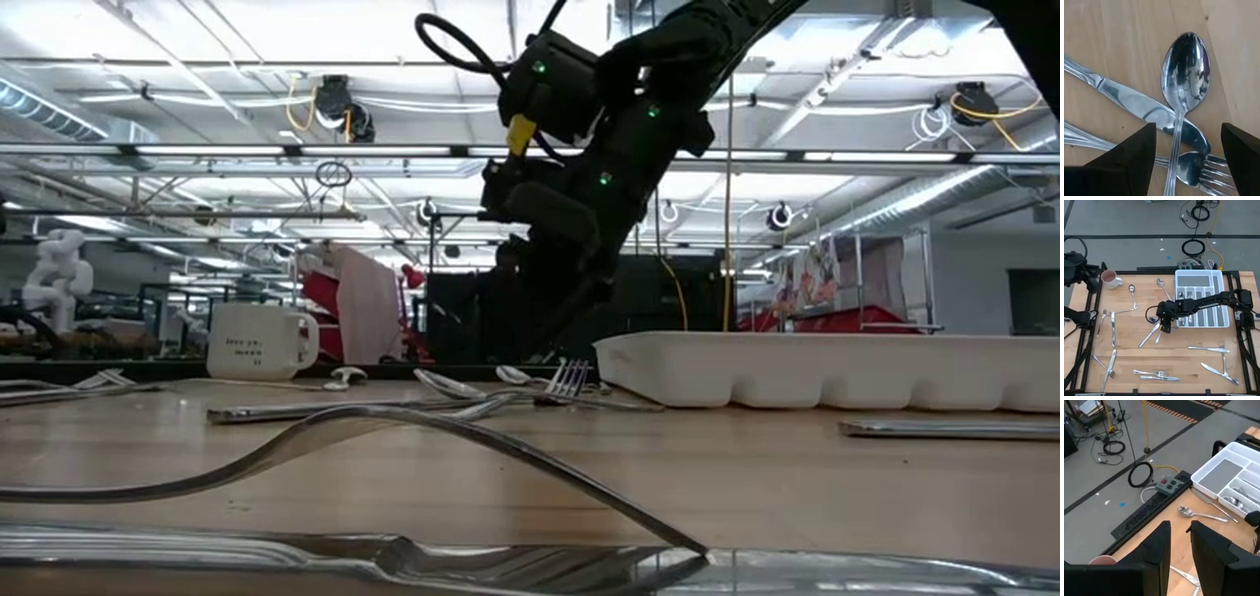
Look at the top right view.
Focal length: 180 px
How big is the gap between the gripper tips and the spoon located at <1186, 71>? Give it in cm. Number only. 4.4
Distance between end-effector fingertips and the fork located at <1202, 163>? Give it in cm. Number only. 3.9
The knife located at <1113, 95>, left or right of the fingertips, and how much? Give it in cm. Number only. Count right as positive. -6.1
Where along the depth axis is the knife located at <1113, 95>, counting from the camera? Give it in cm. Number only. 14.9
